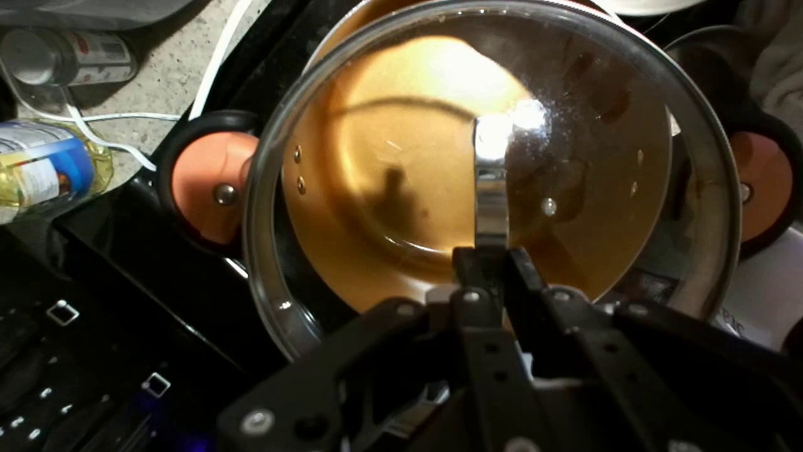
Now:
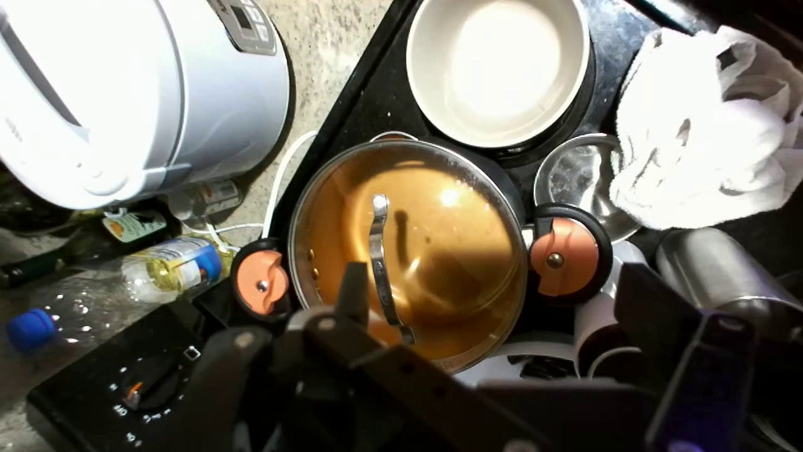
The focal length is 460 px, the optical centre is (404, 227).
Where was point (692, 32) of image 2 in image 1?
out of view
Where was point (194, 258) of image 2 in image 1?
[48, 156]
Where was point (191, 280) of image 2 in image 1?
[42, 191]
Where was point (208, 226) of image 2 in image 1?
[70, 109]
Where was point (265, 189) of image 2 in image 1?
[177, 60]
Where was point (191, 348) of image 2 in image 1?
[60, 302]
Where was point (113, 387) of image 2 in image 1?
out of view
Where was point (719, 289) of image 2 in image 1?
out of view
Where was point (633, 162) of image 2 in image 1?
out of view
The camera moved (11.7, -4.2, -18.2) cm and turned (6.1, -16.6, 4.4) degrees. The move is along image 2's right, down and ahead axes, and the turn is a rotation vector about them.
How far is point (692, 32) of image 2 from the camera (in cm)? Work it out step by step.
In image 1: out of view, so can't triangulate
Depth by eye: about 41.6 cm
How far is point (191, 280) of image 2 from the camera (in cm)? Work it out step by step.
In image 1: (42, 191)
Lens distortion: small
Without the rotation = (42, 191) rotated by (-6.1, 16.6, -4.4) degrees = (222, 261)
Disparity in x = 222 - 191 = 31 px
Pixels from centre = 222 - 404 = -182 px
Depth = (focal length * move right - pixels from centre * move ahead) / disparity = (460 * 11.7 - (-182) * (-18.2)) / 31 = (5382 - 3312.4) / 31 = 2069.6 / 31 = 66.8 cm
